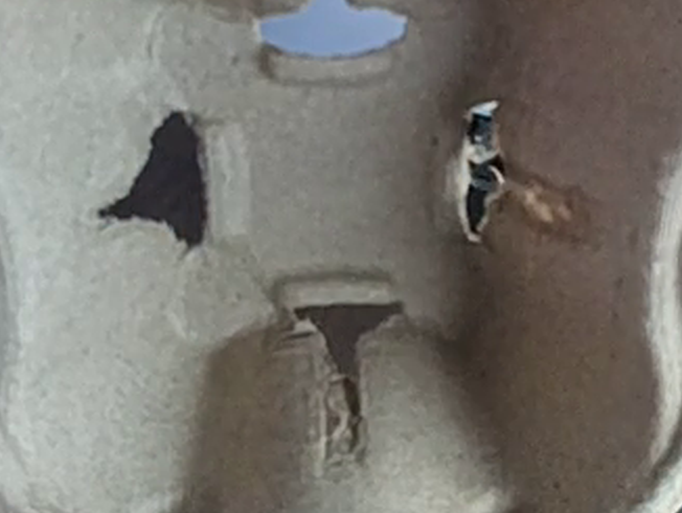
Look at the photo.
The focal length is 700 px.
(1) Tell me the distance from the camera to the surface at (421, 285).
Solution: Depth: 10.7 centimeters.
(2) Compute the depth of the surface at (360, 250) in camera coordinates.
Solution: 10.6 centimeters.
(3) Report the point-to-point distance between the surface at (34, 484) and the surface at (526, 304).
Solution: That's roughly 6.8 centimeters.
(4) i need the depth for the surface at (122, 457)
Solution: Roughly 9.0 centimeters.
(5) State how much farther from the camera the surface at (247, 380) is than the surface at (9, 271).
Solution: That's about 3.2 centimeters.
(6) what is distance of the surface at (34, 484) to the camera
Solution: Estimated at 7.9 centimeters.
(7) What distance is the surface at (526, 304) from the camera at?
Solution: It's 9.3 centimeters away.
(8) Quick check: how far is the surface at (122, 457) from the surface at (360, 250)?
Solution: Best guess: 4.6 centimeters.
